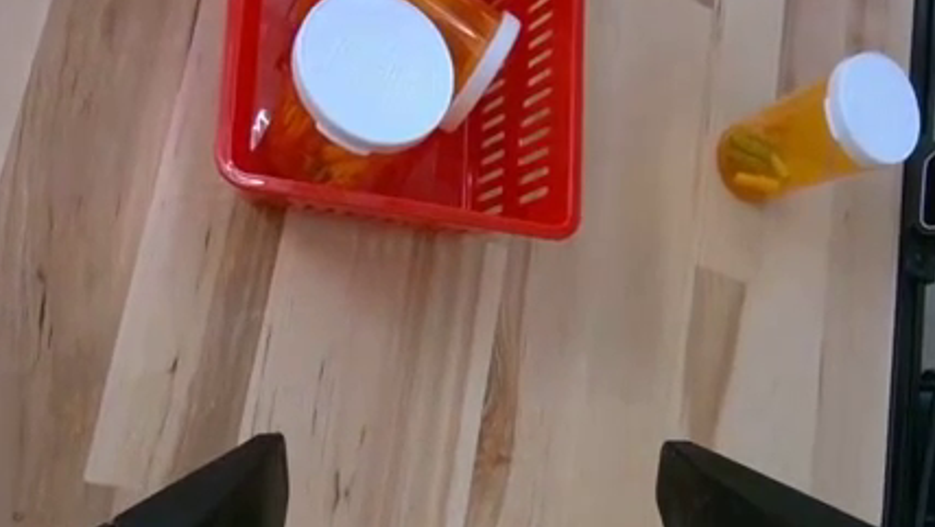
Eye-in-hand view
[request] Could you estimate how far the white cap at (374, 62) is from the camera?
A. 80 centimetres
B. 39 centimetres
C. 19 centimetres
[reply] C. 19 centimetres
[request] Would the jaws have to travel up or down in the wrist-cam image to be aimed directly at the white cap at (374, 62)?
A. down
B. up
[reply] B. up
[request] Estimate the straight-line distance from the gripper tips to the orange bottle at (481, 29).
A. 18 centimetres
B. 7 centimetres
C. 11 centimetres
[reply] A. 18 centimetres
